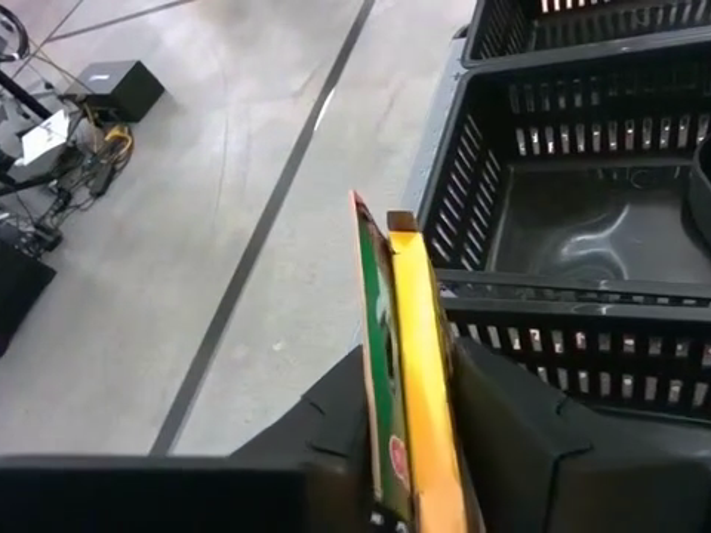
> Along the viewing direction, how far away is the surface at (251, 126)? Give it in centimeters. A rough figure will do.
234 centimeters.
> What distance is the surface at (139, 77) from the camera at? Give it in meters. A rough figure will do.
2.96 meters.
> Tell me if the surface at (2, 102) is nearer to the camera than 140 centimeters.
No.
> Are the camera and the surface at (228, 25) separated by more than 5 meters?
No.
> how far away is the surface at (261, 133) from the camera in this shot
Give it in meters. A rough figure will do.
2.27 meters.
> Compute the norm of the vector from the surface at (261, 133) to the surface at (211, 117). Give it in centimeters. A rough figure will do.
46 centimeters.
